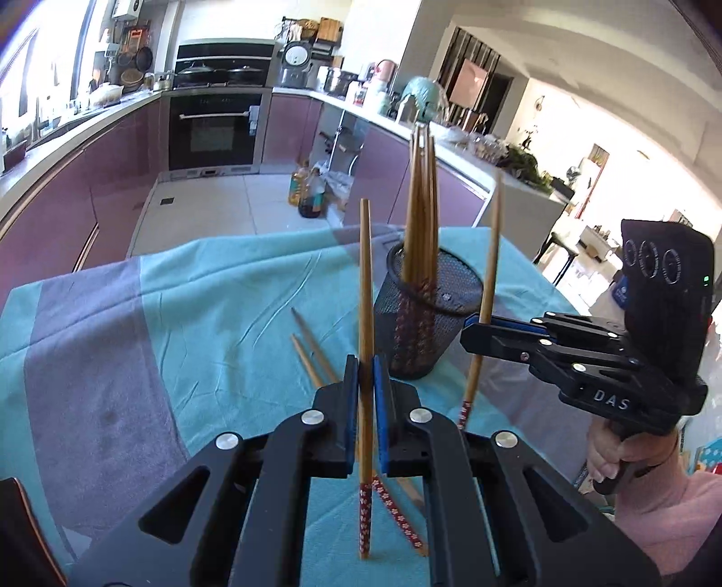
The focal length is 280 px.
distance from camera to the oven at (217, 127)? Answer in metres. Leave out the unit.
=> 1.667
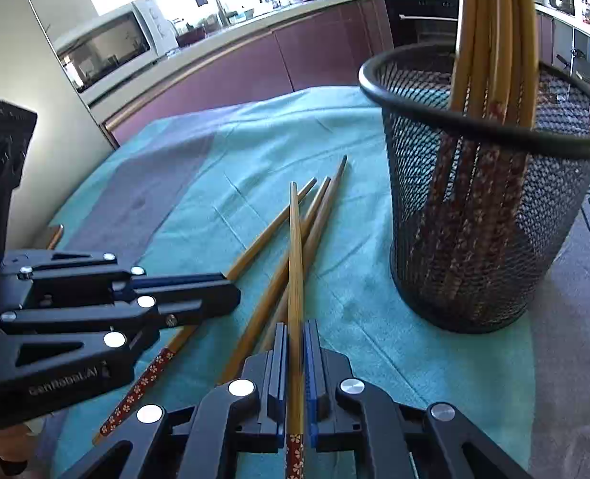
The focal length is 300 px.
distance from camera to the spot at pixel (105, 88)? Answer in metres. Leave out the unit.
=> 0.634
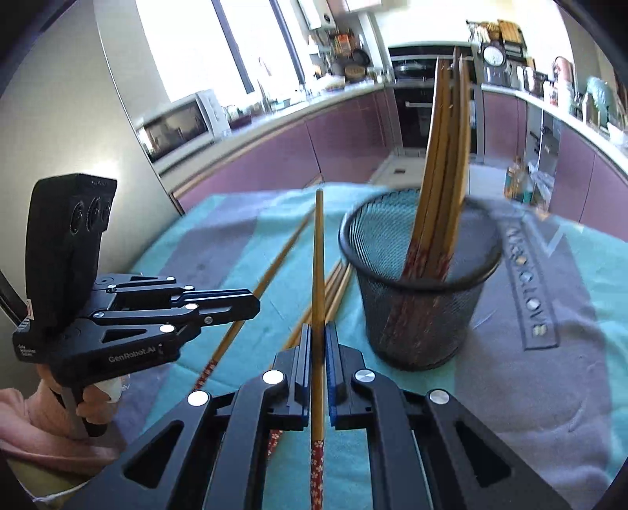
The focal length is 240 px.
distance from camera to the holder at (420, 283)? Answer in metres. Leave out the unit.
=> 0.088
